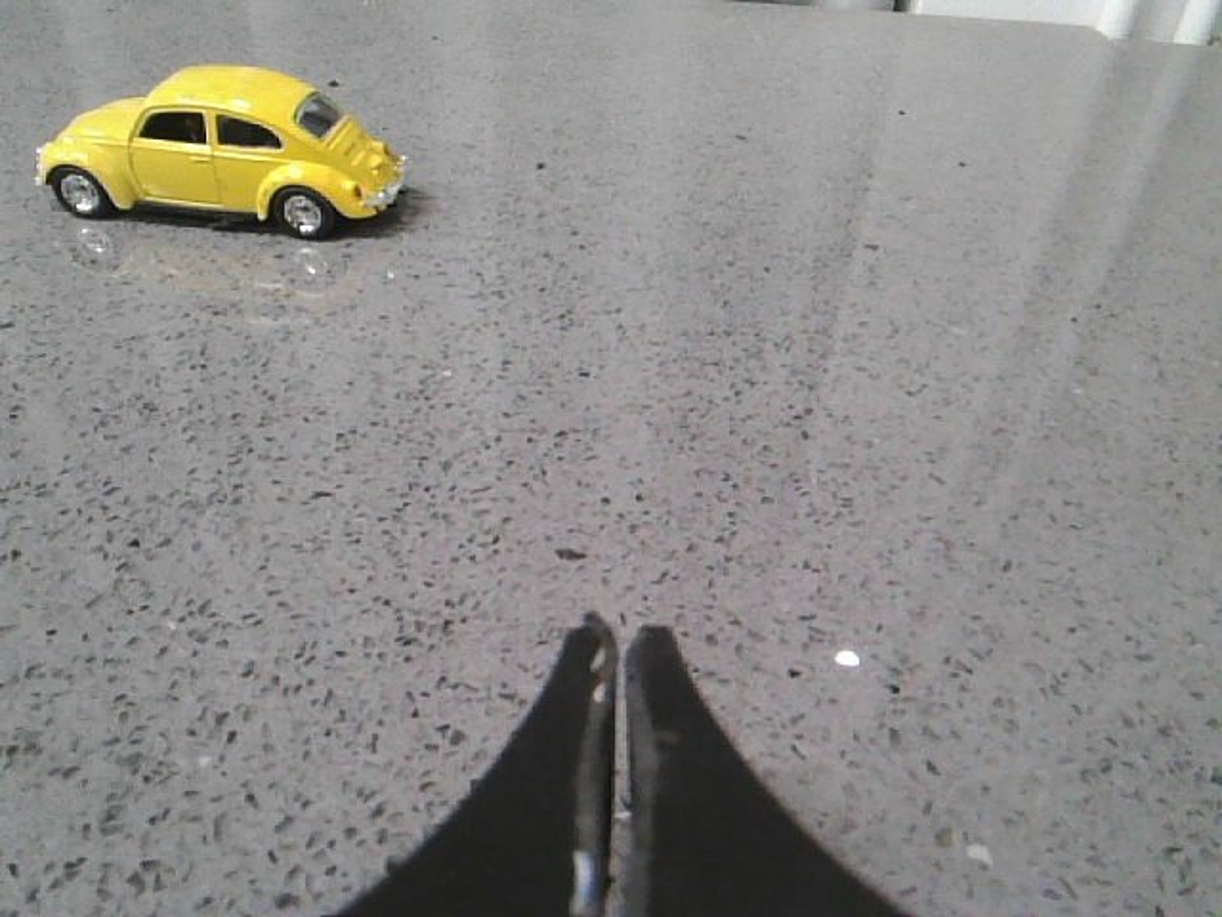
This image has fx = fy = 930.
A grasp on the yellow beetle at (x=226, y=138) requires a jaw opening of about 5 centimetres.
